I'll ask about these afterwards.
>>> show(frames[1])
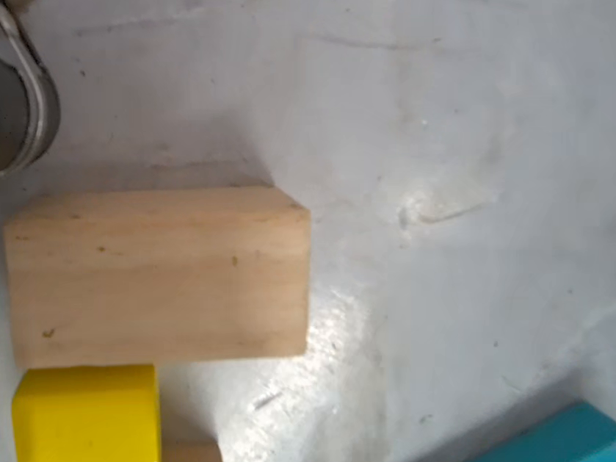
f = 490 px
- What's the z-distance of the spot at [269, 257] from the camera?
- 0.099 m
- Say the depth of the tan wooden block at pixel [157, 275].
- 0.093 m
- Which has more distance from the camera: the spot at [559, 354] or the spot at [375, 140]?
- the spot at [559, 354]
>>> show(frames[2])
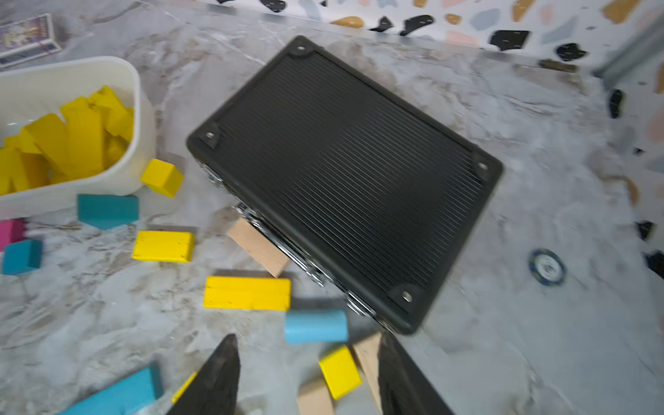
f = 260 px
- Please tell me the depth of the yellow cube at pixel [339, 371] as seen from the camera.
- 0.250 m
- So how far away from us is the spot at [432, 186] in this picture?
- 0.285 m
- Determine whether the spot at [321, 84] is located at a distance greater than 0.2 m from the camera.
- yep
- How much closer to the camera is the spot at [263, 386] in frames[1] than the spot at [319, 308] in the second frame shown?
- 0.156 m
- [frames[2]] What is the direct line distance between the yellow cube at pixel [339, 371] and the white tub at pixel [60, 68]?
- 0.450 m
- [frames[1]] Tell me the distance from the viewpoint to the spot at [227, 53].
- 0.116 m
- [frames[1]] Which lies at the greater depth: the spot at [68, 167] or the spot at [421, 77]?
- the spot at [421, 77]
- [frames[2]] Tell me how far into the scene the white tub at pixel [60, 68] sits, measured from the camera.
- 0.286 m
